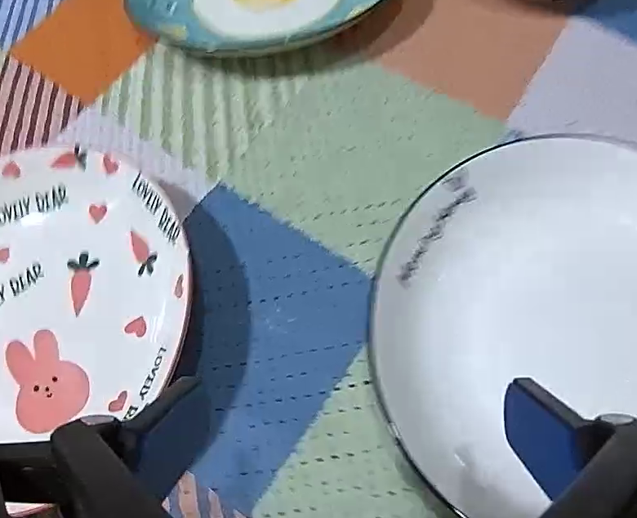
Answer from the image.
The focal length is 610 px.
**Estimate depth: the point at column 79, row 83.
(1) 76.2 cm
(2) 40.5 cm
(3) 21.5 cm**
2

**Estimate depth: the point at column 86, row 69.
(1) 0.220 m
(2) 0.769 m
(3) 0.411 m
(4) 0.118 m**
3

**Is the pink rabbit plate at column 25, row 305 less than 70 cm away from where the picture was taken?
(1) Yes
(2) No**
1

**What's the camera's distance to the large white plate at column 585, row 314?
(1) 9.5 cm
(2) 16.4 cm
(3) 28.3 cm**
3

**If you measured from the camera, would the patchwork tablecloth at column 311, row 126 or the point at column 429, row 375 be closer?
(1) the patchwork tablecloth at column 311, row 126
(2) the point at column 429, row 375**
2

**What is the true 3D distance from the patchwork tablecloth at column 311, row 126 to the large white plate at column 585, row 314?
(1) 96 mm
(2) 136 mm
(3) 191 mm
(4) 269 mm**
3

